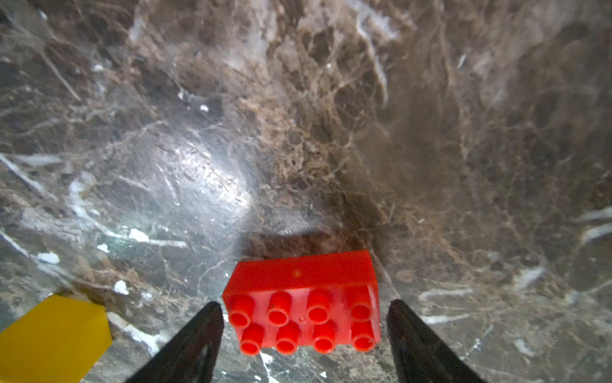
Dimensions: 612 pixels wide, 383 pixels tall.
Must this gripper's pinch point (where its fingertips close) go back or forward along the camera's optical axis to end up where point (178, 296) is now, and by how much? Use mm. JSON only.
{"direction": "forward", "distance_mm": 23}

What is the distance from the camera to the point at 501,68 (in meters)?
0.069

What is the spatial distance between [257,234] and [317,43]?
0.075m

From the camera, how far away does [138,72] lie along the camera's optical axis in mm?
77

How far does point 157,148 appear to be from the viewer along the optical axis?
3.45 inches

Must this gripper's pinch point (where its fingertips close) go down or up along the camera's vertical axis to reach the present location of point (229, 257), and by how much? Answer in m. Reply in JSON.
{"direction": "up", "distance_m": 0.020}

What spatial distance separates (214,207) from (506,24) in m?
0.119

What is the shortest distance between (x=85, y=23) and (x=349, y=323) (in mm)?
139

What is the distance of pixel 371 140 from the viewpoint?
0.080 m

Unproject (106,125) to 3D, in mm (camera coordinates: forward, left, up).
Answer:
(85, 79, 24)

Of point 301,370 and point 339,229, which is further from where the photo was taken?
point 301,370

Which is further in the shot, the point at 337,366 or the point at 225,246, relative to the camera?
the point at 337,366

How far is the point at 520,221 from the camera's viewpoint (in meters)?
0.088

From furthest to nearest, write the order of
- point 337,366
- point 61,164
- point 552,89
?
point 337,366
point 61,164
point 552,89

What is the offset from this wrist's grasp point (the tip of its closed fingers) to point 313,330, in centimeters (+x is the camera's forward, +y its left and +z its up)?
(-0.6, -0.3, -0.3)

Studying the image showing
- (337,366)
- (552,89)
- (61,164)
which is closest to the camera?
(552,89)

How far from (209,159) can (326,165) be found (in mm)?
48

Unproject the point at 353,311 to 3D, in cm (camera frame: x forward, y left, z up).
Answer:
(8.2, -1.8, -4.3)

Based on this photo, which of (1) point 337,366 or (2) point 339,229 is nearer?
(2) point 339,229

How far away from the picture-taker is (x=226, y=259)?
10.6cm

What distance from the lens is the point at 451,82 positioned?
2.81 inches

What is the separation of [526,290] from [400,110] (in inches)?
3.99

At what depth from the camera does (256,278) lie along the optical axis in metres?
0.091

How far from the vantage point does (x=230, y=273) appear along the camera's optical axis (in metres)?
0.109

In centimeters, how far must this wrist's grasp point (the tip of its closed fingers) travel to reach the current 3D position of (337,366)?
6.3

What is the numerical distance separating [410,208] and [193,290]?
0.116 metres

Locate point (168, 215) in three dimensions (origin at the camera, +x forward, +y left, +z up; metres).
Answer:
(0.099, 0.063, -0.011)
